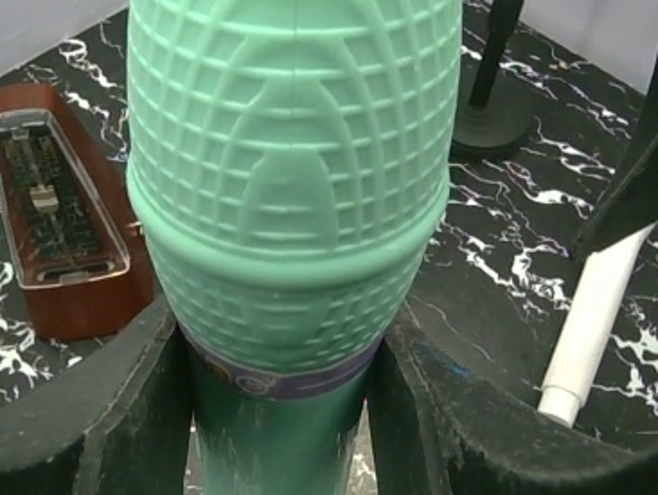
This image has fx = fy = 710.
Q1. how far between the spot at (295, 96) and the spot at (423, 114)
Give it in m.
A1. Estimated: 0.016 m.

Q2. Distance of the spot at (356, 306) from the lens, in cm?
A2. 9.1 cm or so.

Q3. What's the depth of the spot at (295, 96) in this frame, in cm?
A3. The camera is 6.9 cm from the spot at (295, 96).

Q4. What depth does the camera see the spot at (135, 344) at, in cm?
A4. The spot at (135, 344) sits about 10.3 cm away.

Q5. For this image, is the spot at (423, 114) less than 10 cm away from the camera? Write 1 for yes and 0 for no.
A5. 1

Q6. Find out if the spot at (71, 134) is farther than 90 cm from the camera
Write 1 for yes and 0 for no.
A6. 0

